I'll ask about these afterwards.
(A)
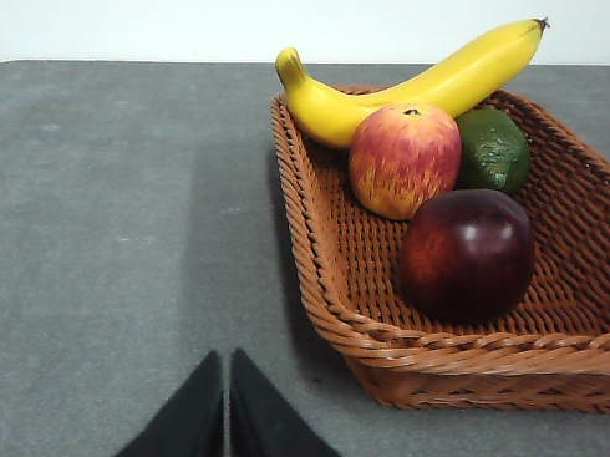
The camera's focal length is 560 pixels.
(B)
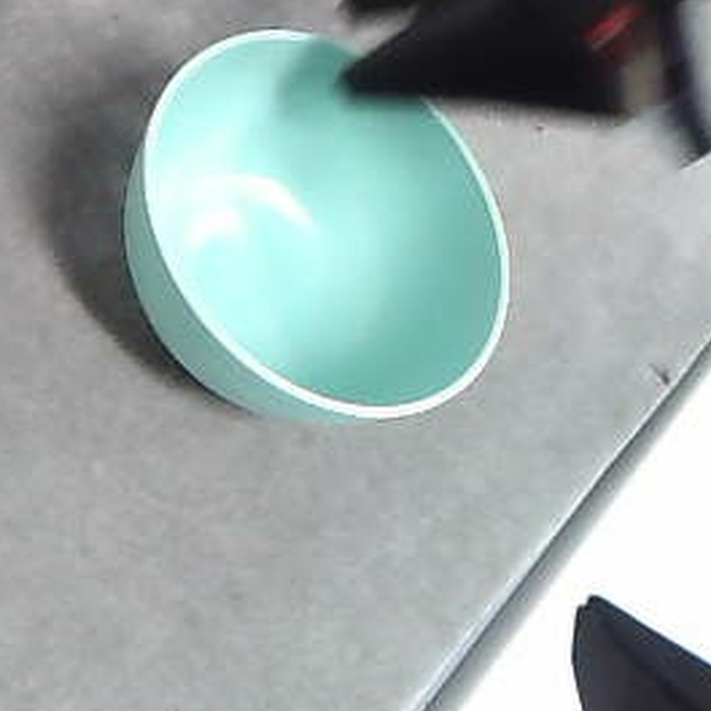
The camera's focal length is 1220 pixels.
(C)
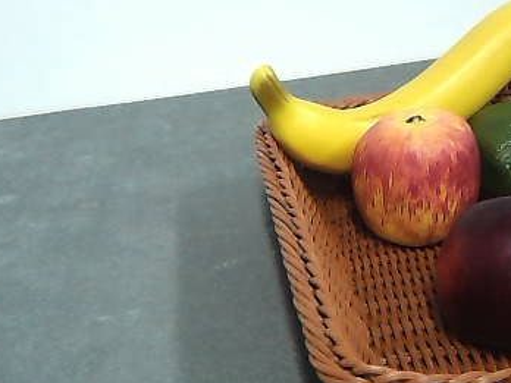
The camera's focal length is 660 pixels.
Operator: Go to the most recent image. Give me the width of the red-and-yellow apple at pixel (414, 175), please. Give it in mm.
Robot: 68 mm
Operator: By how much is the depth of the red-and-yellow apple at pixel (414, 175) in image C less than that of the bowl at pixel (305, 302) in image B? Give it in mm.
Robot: 52 mm
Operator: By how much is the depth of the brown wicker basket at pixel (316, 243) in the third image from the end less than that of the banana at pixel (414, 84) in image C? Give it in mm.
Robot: 154 mm
